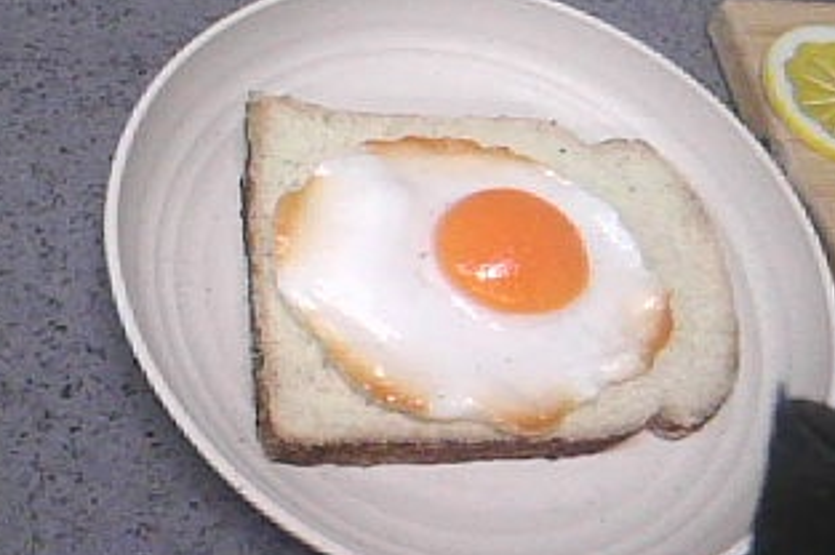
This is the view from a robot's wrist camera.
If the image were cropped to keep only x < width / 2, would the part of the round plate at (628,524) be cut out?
yes
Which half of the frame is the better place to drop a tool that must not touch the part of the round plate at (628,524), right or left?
left
